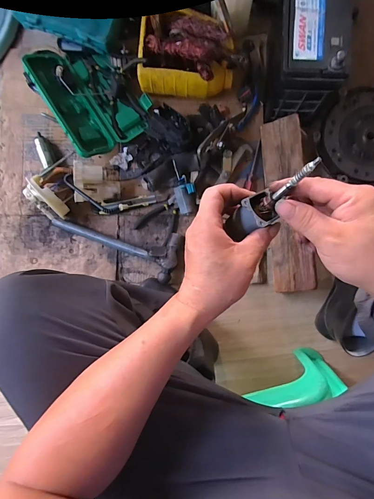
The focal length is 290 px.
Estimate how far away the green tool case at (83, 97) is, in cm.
72.1
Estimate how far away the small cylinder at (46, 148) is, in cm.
74.9
